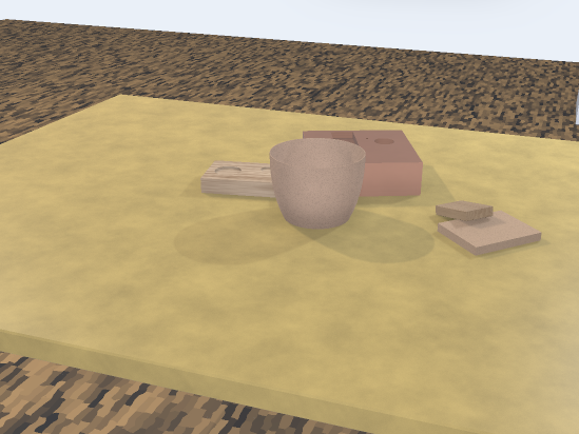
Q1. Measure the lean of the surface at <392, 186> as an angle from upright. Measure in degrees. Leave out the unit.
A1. 0

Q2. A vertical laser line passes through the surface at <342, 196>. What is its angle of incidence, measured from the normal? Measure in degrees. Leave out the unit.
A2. 81

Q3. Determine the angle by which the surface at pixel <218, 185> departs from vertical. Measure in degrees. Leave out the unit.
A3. 0

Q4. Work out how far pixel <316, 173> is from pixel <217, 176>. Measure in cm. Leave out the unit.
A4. 23.4

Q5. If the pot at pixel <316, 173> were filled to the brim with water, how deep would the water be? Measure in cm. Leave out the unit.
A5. 9.6

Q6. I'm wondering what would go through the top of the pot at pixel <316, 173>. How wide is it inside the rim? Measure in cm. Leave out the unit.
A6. 13.4

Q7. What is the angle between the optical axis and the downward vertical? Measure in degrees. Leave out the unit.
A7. 67

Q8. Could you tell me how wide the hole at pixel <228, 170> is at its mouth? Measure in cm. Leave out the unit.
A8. 4.3

